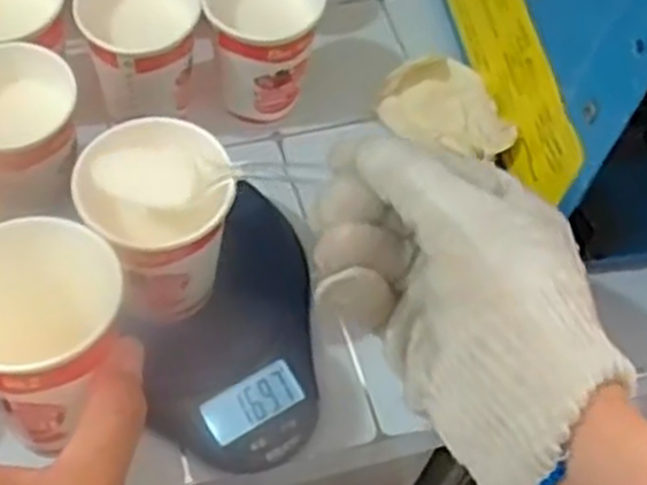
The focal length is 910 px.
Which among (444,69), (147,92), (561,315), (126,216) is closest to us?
(561,315)

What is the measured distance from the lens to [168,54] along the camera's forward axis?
491 mm

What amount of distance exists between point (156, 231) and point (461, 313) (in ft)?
0.457

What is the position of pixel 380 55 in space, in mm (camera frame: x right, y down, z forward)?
(37, -122, 596)

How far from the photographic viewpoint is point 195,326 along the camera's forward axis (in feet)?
1.497

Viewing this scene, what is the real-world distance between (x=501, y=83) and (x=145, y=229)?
238 mm

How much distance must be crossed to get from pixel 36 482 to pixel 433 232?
16.5 cm

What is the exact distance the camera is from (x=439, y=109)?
56.0 cm

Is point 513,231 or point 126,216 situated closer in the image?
point 513,231

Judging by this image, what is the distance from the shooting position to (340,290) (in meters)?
0.339

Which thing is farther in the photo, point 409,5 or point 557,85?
point 409,5

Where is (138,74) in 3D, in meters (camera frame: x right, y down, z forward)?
(-0.102, -0.092, 0.493)

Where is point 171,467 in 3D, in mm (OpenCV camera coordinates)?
(-75, 110, 441)

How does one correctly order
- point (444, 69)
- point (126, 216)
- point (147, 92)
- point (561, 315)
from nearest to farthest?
1. point (561, 315)
2. point (126, 216)
3. point (147, 92)
4. point (444, 69)

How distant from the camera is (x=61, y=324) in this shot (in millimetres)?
356

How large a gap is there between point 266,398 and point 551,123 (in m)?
0.199

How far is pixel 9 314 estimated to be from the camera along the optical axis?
0.346 m

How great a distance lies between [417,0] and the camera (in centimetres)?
62.1

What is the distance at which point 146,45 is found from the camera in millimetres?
505

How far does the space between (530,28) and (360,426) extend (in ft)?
0.744

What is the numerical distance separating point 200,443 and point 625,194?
26.3 cm

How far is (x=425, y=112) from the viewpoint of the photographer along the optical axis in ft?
1.836

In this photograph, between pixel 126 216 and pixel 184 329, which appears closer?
pixel 126 216
